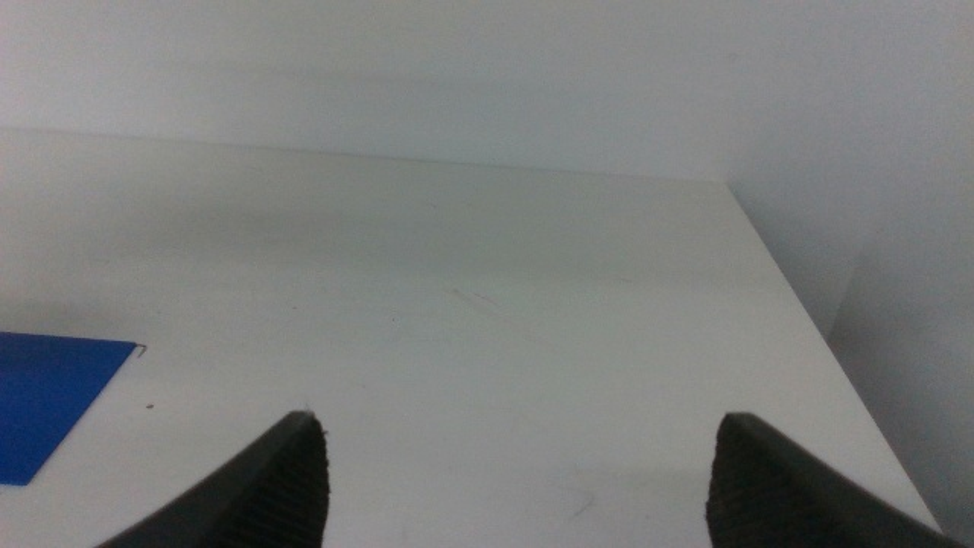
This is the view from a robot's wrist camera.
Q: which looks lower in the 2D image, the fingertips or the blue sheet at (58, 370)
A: The fingertips
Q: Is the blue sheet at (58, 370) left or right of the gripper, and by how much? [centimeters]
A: 22.3 centimeters left
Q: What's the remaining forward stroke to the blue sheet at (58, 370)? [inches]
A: About 8.2 inches
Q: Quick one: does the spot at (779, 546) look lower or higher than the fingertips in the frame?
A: Lower
